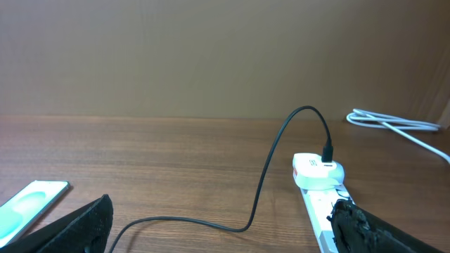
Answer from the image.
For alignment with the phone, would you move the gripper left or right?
Left, no doubt.

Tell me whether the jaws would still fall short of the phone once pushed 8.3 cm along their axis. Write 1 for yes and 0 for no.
1

